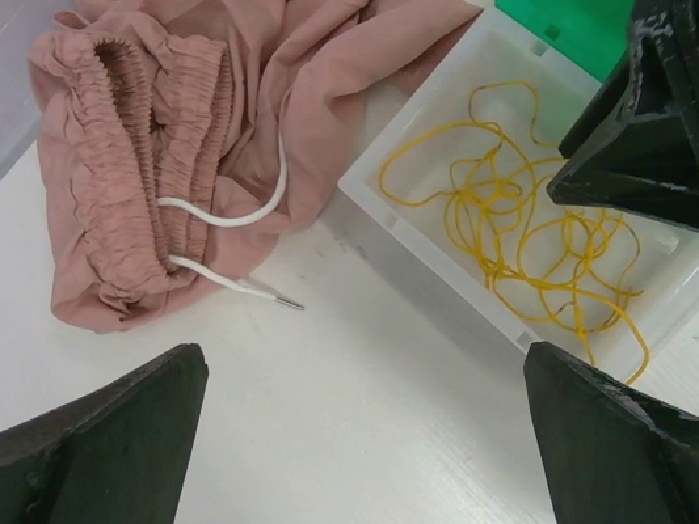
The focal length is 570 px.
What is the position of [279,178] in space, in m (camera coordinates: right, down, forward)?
(-0.042, -0.051, 0.352)

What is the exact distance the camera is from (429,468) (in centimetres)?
34.2

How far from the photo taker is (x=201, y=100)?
1.157ft

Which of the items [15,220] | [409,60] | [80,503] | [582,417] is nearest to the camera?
[80,503]

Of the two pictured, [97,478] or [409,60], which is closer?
[97,478]

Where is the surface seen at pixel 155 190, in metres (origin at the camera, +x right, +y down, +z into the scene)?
(-0.120, -0.044, 0.356)

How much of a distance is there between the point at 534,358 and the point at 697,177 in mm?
119

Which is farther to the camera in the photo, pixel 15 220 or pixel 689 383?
pixel 15 220

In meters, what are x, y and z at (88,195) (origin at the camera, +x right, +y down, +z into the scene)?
(-0.152, -0.038, 0.336)

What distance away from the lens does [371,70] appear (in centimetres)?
32.6

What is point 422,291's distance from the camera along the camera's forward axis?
35.6 centimetres

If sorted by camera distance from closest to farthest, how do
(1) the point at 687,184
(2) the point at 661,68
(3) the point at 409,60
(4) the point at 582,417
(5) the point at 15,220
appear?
(4) the point at 582,417
(2) the point at 661,68
(1) the point at 687,184
(3) the point at 409,60
(5) the point at 15,220

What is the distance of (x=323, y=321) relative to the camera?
0.37 meters

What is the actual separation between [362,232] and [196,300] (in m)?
0.13

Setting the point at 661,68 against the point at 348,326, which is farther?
the point at 348,326

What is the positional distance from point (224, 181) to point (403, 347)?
15.5cm

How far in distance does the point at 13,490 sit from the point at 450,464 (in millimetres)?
303

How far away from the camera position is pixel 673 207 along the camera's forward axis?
21.9 cm

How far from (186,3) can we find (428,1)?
0.461ft

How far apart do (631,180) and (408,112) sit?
0.12 metres

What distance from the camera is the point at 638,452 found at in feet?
0.28

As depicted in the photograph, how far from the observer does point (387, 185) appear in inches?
13.11

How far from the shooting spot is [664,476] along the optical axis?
76 mm
